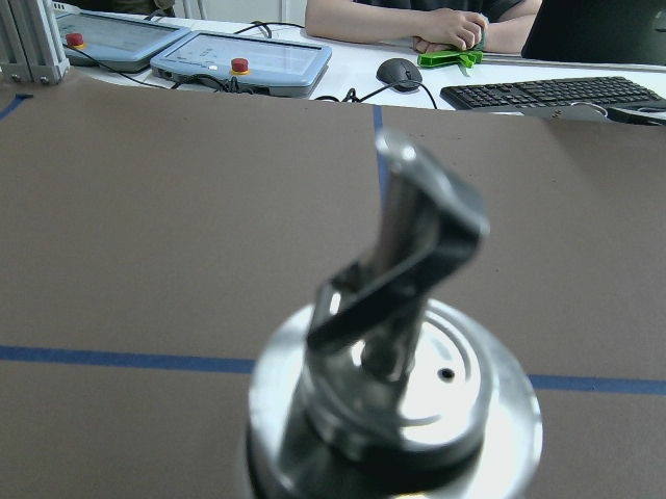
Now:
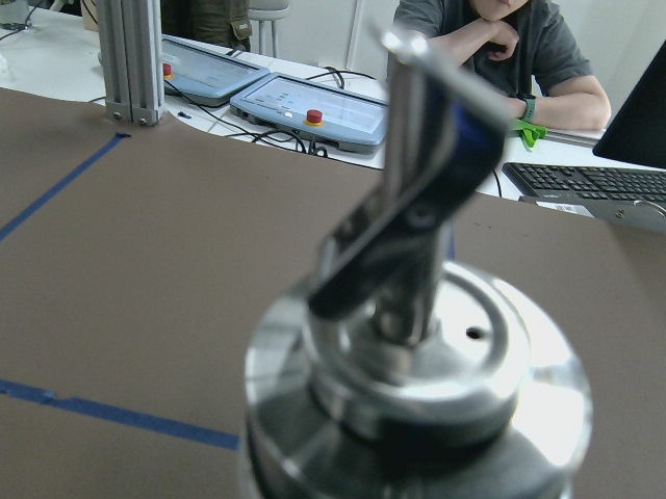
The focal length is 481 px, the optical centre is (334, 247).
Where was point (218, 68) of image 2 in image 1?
[134, 33]
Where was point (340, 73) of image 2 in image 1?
[267, 25]
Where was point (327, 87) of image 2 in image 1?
[253, 38]
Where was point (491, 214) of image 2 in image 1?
[424, 124]
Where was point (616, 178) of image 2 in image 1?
[554, 88]
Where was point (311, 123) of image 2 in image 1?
[237, 72]
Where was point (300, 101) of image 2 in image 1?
[225, 54]
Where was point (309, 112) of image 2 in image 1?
[234, 61]
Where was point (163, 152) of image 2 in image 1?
[70, 107]
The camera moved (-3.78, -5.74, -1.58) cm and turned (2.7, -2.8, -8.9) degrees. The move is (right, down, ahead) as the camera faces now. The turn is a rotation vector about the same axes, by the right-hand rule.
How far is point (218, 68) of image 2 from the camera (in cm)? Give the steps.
Same point in image 1: (134, 33)
Lens distortion: small
Without the rotation = (134, 33) rotated by (-2.7, 2.8, 8.9) degrees = (197, 38)
Disparity in y = 38 - 68 = -30 px
Pixels from centre = 38 - 247 = -209 px
Depth = (focal length × move down - pixels from centre × move ahead) / disparity = (481 × (-5.74) - (-209) × (-1.58)) / (-30) = (-2760.94 - 330.22) / (-30) = -3091.16 / (-30) = 103.0 cm
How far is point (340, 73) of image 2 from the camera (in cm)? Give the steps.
Same point in image 1: (267, 25)
Lens distortion: small
Without the rotation = (267, 25) rotated by (-2.7, 2.8, 8.9) degrees = (324, 47)
Disparity in y = 47 - 73 = -26 px
Pixels from centre = 47 - 247 = -200 px
Depth = (focal length × move down - pixels from centre × move ahead) / disparity = (481 × (-5.74) - (-200) × (-1.58)) / (-26) = (-2760.94 - 316) / (-26) = -3076.94 / (-26) = 118.3 cm
